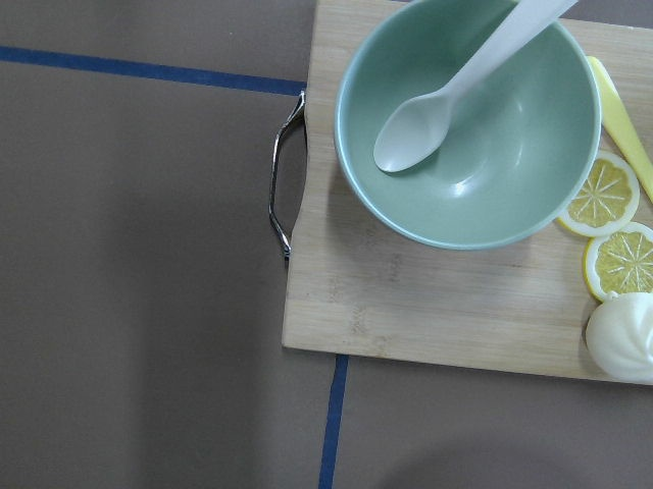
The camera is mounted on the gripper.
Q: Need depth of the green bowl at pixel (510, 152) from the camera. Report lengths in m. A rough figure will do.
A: around 0.29 m
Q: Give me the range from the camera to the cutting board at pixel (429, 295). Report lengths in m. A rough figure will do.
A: around 0.32 m
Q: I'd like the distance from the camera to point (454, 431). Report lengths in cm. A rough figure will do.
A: around 33 cm
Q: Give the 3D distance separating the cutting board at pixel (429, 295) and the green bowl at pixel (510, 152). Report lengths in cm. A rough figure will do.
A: around 11 cm
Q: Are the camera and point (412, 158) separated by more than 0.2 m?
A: yes
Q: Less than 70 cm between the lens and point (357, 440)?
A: yes
